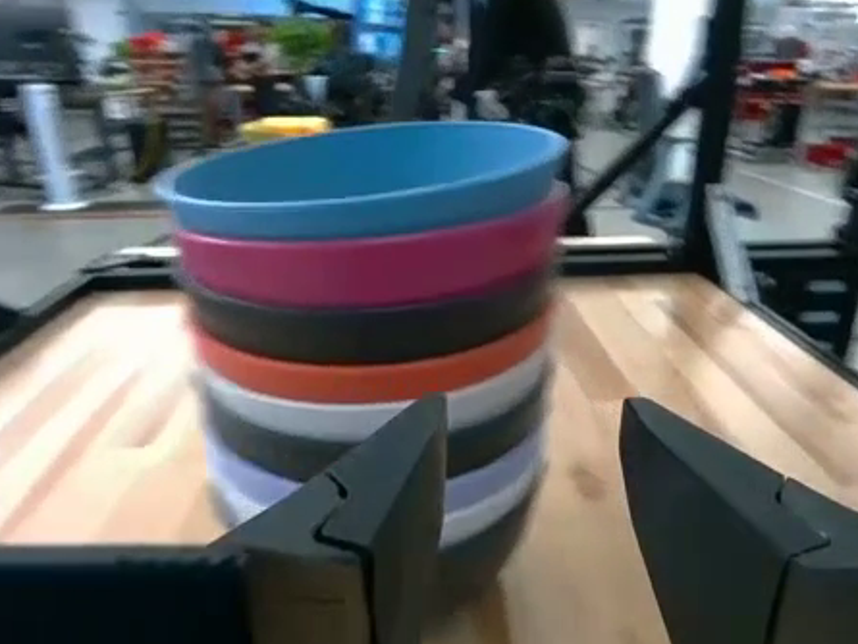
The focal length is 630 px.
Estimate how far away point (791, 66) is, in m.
5.249
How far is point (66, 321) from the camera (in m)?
0.637
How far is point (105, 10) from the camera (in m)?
4.819
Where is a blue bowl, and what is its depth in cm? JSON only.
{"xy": [378, 180], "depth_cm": 30.9}
